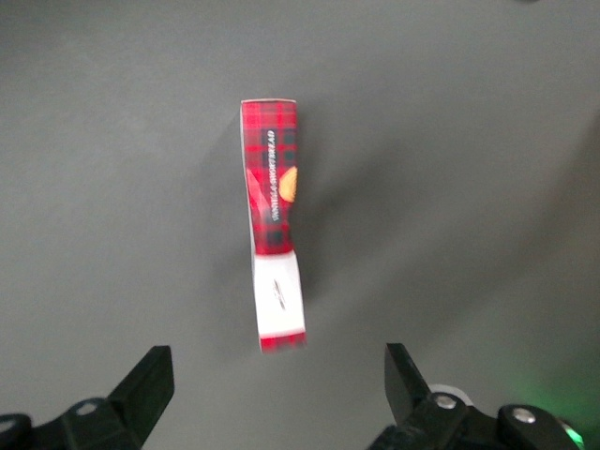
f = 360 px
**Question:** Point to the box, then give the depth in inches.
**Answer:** (272, 221), 12 in

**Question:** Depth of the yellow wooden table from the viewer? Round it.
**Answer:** Not in the image.

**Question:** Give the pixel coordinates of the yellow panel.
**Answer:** No yellow panel visible.

